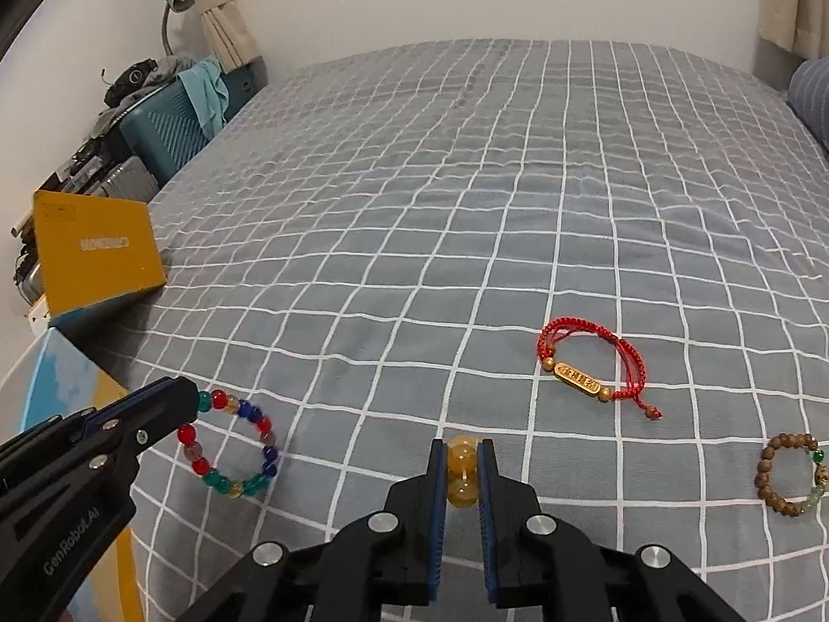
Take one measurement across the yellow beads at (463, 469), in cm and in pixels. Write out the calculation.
Actual span ≈ 2.5 cm
Edge pixels: (463, 435), (463, 508)
Span in the image = 508 - 435 = 73 px
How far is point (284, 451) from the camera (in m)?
0.21
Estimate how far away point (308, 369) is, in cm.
24.4
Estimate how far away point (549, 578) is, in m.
0.06
